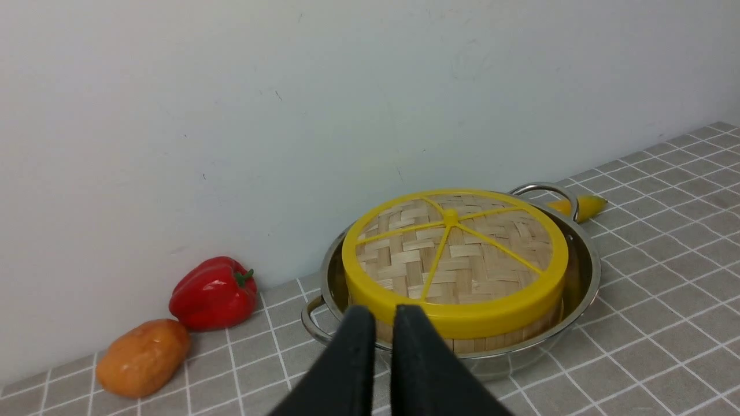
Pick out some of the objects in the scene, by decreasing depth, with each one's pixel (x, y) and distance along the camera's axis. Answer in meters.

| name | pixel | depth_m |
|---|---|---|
| yellow banana | [590, 205] | 0.673 |
| red bell pepper | [219, 293] | 0.566 |
| brown potato | [139, 363] | 0.501 |
| metal bowl | [581, 288] | 0.486 |
| yellow woven bamboo lid | [478, 263] | 0.471 |

